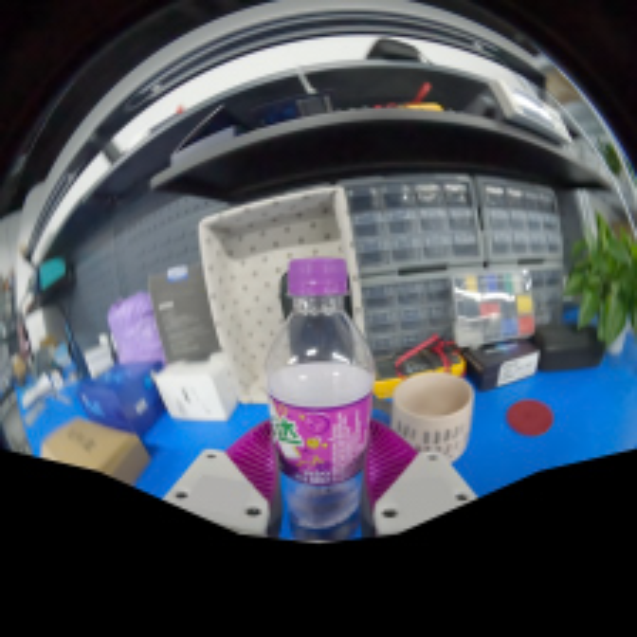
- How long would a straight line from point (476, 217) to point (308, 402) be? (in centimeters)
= 48
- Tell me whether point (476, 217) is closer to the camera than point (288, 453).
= No
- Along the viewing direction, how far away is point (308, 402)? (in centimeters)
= 10
